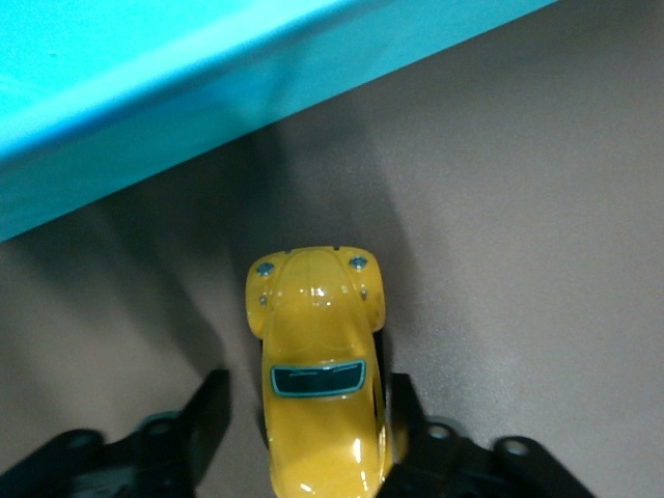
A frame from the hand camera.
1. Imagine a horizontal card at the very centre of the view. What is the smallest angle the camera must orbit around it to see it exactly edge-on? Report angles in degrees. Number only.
79
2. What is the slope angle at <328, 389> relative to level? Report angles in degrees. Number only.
24
